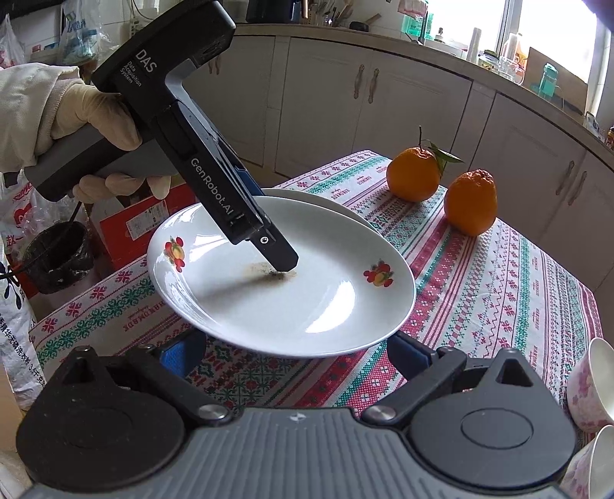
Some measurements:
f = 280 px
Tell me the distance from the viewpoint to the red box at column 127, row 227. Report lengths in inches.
26.2 inches from the camera.

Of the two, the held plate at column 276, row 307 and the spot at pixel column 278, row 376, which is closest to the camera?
The held plate at column 276, row 307 is nearer.

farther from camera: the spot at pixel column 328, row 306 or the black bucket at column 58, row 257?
The black bucket at column 58, row 257 sits farther back.

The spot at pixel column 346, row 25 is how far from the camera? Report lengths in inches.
Roughly 43.9 inches.

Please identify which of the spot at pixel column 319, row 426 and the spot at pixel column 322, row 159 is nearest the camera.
That's the spot at pixel column 319, row 426.

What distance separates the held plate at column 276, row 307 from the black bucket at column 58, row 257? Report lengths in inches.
Looks like 36.6 inches.

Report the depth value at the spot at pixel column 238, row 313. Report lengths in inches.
Its depth is about 5.9 inches.

